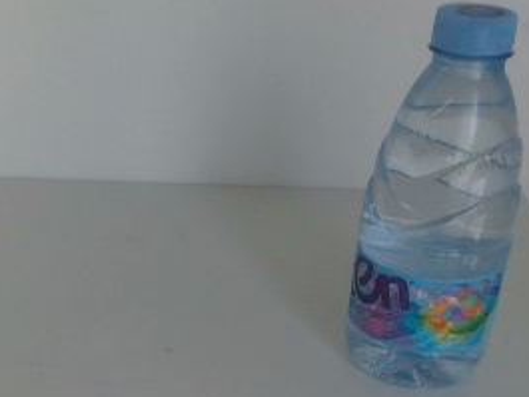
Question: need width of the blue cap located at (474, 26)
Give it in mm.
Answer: 30 mm

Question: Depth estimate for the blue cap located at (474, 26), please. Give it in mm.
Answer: 344 mm

